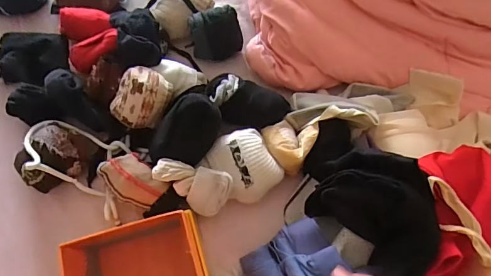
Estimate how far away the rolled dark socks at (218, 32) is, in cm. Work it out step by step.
Edge pixels: (215, 6), (215, 61)
Actual size ~ 8.1 cm
Size in the image = 61 - 6 = 55 px
Focal length ~ 390 px
Distance = focal length * actual size / size in the image = 390 * 8.1 / 55 = 57.4 cm
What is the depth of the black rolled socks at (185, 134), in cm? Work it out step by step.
Edge pixels: (207, 96), (153, 164)
Actual size ~ 10.7 cm
Size in the image = sqrt((207 - 153)**2 + (164 - 96)**2) = 87 px
Distance = focal length * actual size / size in the image = 390 * 10.7 / 87 = 48.0 cm
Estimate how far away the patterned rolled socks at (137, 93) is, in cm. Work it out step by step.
Edge pixels: (156, 71), (124, 125)
Actual size ~ 8.0 cm
Size in the image = sqrt((156 - 124)**2 + (125 - 71)**2) = 63 px
Distance = focal length * actual size / size in the image = 390 * 8.0 / 63 = 49.5 cm
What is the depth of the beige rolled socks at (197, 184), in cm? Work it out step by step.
Edge pixels: (151, 171), (231, 191)
Actual size ~ 9.9 cm
Size in the image = sqrt((231 - 151)**2 + (191 - 171)**2) = 82 px
Distance = focal length * actual size / size in the image = 390 * 9.9 / 82 = 47.1 cm
